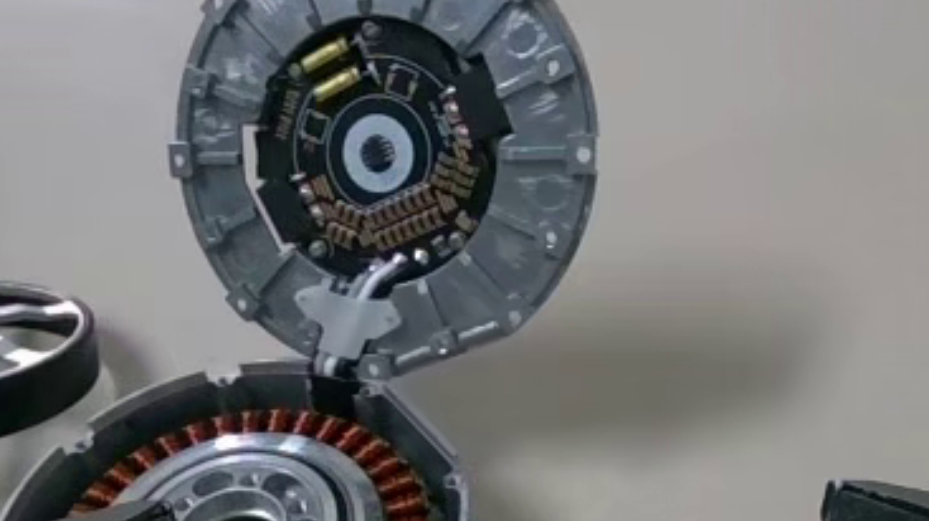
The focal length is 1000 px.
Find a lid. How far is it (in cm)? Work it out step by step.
Position in the image: (393, 221)
Edges: (191, 213), (581, 57)
Size in the image = √((581 - 191)² + (213 - 57)²) = 420 px
True size ≈ 9.1 cm
Depth = focal length · true size / size in the image = 1000 · 9.1 / 420 = 21.7 cm
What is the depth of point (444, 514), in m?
0.201
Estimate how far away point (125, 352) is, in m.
0.288
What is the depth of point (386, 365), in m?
0.219
